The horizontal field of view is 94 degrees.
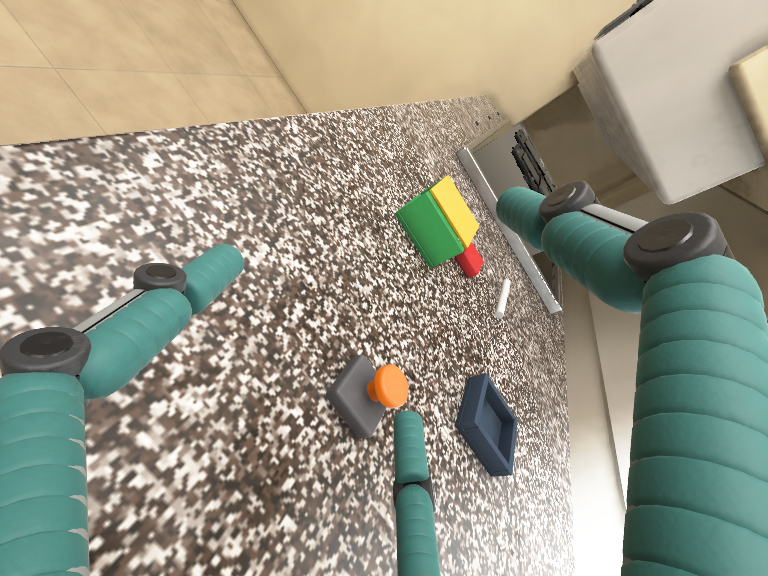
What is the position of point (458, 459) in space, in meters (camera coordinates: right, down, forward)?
(0.087, 0.200, 0.414)

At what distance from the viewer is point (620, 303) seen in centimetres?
7.4

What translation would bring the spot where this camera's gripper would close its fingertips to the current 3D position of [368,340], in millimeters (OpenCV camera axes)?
(-16, 47, 208)

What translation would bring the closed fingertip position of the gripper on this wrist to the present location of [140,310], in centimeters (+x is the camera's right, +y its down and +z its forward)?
(-6.7, -0.2, -6.8)

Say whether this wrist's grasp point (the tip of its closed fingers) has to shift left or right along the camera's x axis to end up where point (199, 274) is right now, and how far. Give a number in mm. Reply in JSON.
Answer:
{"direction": "left", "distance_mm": 64}

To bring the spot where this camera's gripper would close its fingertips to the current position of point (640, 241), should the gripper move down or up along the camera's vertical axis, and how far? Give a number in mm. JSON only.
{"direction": "up", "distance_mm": 18}

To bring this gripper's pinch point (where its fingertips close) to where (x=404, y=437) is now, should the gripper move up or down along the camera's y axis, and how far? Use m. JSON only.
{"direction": "down", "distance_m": 0.066}

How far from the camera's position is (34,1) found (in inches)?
46.63

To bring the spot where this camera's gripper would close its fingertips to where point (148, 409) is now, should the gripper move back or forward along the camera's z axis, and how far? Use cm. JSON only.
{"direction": "forward", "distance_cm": 4.0}

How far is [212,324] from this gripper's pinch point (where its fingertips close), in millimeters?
152

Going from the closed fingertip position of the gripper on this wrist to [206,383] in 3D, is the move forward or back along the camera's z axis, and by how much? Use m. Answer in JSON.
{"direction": "forward", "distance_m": 0.070}

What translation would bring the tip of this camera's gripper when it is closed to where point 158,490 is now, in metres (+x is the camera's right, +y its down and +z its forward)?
(-0.123, 0.103, 0.029)

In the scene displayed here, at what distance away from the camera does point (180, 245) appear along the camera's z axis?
260 millimetres

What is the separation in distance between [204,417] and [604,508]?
89.6 centimetres

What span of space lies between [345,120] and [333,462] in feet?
1.50

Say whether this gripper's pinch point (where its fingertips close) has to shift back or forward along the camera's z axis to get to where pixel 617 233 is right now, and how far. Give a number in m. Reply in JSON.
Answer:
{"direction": "back", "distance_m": 0.087}

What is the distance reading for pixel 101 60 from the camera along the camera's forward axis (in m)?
1.28

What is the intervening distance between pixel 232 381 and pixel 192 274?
15.0 centimetres

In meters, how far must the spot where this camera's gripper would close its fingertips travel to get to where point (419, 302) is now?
0.32

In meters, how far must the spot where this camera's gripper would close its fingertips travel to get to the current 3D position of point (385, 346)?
0.23
